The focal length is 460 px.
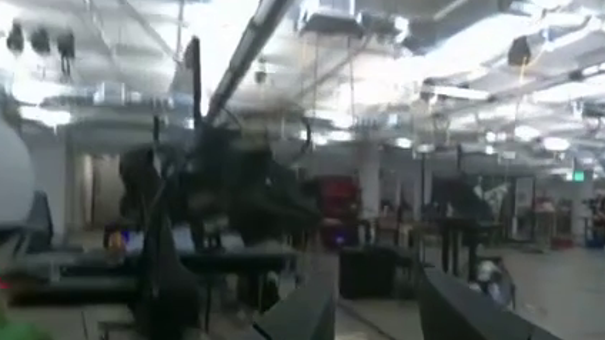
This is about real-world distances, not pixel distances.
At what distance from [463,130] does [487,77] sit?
0.646 metres

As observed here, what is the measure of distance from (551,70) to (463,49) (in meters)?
1.064

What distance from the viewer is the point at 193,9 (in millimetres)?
4180

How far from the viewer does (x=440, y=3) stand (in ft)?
13.667

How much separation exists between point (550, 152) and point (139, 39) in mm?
4495

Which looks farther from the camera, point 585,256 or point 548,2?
point 585,256

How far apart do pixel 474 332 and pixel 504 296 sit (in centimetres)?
470.0

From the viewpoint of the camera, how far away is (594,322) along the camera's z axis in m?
3.589

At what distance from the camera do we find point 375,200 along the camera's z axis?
16.494 ft

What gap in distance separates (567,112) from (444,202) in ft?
6.082

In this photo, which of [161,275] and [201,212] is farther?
[161,275]

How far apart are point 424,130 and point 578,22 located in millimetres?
1765

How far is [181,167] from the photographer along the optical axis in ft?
1.969

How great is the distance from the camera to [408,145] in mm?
5080

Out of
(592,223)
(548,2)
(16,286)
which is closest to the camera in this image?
(16,286)

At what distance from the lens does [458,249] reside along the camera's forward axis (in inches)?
182.59

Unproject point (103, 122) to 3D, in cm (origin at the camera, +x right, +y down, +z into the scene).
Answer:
(-195.6, -46.2, 475.5)

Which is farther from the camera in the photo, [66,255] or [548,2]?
[548,2]

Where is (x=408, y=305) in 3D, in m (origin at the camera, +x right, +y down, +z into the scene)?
(1.032, 1.308, 4.353)

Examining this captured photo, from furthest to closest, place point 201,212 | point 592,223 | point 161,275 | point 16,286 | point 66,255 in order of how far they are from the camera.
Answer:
point 592,223
point 66,255
point 16,286
point 161,275
point 201,212

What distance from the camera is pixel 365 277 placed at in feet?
15.076

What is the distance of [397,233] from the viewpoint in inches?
193.79

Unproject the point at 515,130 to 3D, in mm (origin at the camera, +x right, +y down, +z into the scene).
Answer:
(2408, -443, 5112)
